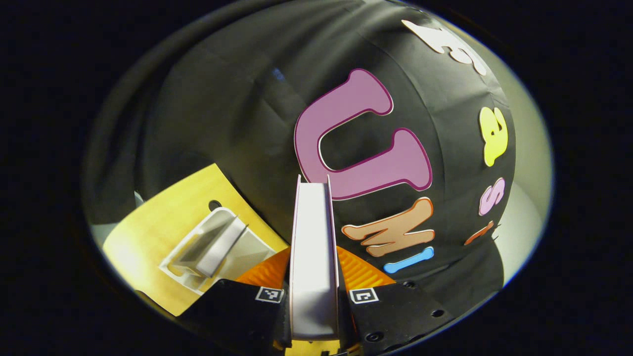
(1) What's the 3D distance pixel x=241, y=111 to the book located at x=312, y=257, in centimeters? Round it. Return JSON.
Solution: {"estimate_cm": 42}
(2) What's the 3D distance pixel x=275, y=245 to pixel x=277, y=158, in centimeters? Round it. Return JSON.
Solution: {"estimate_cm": 43}
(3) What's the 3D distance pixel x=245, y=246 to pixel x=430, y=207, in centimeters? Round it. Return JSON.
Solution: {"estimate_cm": 56}
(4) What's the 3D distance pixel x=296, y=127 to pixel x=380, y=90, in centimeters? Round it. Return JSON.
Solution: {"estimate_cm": 23}
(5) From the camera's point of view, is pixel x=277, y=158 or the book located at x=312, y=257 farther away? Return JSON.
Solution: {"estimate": "pixel x=277, y=158"}
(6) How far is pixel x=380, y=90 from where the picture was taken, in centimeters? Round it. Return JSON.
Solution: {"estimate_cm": 29}
